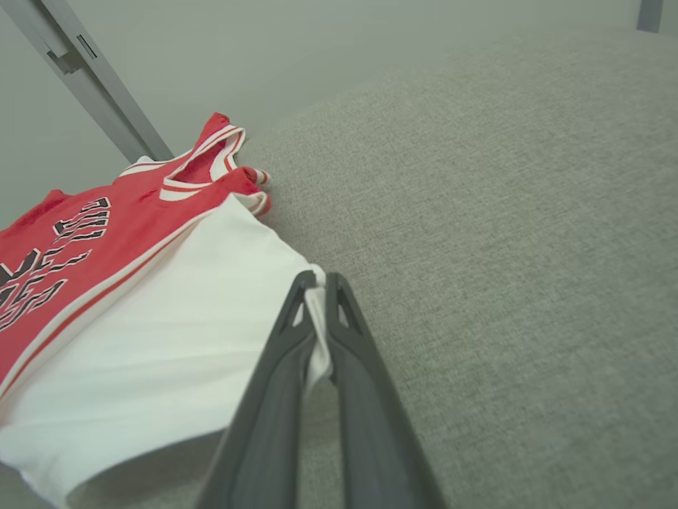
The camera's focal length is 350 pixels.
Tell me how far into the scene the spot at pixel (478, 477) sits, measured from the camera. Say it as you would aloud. Four inches
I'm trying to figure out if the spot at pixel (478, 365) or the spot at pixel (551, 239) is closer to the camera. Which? The spot at pixel (478, 365)
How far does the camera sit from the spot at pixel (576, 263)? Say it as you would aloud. Five inches
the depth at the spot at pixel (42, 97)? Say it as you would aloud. Twenty inches
